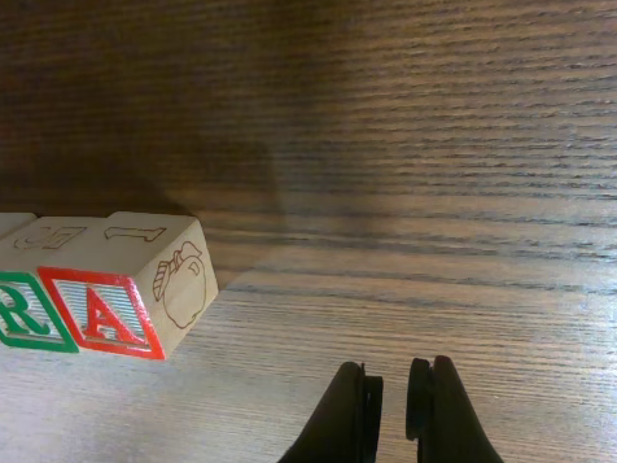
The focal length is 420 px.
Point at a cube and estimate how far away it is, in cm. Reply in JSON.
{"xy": [131, 279], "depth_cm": 10.3}
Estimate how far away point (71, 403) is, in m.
0.203
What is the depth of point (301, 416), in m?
0.168
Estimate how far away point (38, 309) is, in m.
0.116
